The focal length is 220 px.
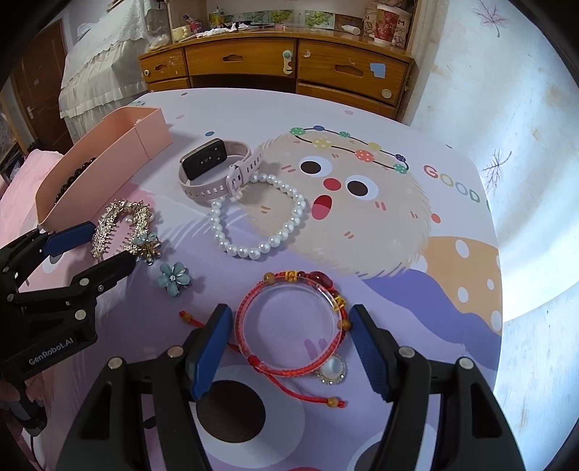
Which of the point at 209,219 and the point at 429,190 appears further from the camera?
the point at 429,190

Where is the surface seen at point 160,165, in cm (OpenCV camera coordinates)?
(-13.5, -8.8, 19.0)

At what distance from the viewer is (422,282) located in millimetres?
135

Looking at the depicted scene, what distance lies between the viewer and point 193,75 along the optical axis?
2.104 feet

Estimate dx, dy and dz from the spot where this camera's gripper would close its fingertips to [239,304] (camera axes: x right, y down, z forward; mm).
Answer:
(-32, -4, -3)

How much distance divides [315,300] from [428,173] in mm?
184

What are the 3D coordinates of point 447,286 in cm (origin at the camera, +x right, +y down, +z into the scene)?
(11.7, 2.8, 13.3)

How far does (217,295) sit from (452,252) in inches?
7.11

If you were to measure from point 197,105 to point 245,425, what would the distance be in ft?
1.229

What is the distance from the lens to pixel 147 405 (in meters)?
0.090

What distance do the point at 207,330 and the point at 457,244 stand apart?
0.196 m

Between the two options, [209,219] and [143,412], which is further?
[209,219]

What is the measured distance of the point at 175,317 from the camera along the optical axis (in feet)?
0.394

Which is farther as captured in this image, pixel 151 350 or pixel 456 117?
pixel 456 117

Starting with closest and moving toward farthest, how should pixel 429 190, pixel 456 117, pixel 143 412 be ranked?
1. pixel 143 412
2. pixel 429 190
3. pixel 456 117

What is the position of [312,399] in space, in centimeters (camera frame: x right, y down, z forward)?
(1.2, 8.2, 10.0)

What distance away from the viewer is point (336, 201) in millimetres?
167

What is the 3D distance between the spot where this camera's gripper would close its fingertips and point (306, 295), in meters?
0.012

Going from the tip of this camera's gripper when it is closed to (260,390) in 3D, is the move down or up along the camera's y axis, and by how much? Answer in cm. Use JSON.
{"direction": "down", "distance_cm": 4.1}

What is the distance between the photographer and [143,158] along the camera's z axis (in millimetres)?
186

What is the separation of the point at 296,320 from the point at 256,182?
0.113 m

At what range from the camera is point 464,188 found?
7.42 inches

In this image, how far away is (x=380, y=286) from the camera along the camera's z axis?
13.4 centimetres

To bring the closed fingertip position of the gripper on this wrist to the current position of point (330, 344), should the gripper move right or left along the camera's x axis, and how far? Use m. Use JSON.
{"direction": "right", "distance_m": 0.021}

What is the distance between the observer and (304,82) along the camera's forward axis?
0.575m

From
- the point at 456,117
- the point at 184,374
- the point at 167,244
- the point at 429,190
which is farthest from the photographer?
the point at 456,117

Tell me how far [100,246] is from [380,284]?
0.226 metres
